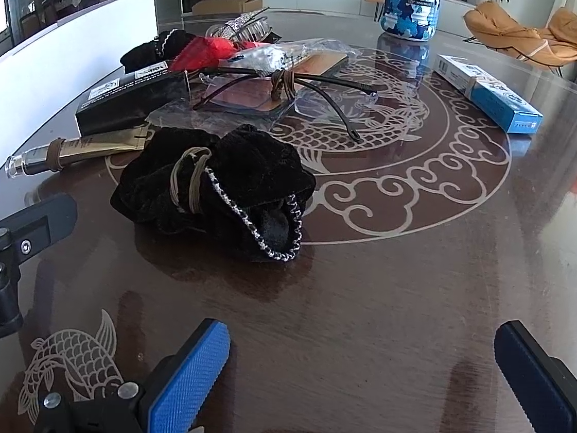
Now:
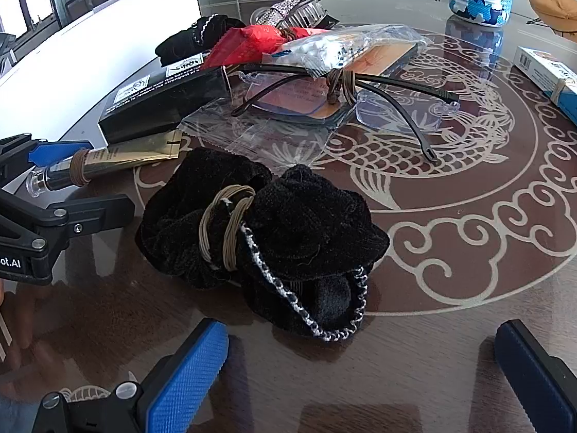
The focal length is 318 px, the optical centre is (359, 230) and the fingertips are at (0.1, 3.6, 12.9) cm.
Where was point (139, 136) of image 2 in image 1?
[110, 129]
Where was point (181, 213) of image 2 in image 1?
[154, 169]
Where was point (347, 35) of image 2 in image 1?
[288, 45]
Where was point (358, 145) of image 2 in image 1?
[296, 131]
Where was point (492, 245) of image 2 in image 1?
[407, 195]
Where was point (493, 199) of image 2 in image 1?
[407, 165]
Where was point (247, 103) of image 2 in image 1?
[205, 99]
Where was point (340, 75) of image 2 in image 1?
[282, 75]
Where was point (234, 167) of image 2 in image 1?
[196, 136]
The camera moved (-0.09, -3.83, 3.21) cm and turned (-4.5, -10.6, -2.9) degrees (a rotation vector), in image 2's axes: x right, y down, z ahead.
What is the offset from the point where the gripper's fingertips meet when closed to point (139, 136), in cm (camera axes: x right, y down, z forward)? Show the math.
Match in image 1: (110, 129)
Lens distortion: too large to triangulate
Depth by eye ≈ 18.4 cm
Right of the camera ≈ -16.1 cm
Down from the camera ≈ -6.9 cm
Offset = (right, down, depth) − fingertips = (-16.1, -6.9, 18.4) − (0.1, 3.6, 12.9) = (-16.2, -10.5, 5.5) cm
Would the fingertips close on that exact spot? no
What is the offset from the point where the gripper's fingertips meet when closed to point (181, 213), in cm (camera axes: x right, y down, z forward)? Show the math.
Match in image 1: (154, 169)
Lens distortion: too large to triangulate
Depth by eye ≈ 11.3 cm
Right of the camera ≈ -7.2 cm
Down from the camera ≈ -0.7 cm
Offset = (right, down, depth) − fingertips = (-7.2, -0.7, 11.3) − (0.1, 3.6, 12.9) = (-7.3, -4.3, -1.6) cm
Would the fingertips close on that exact spot? no
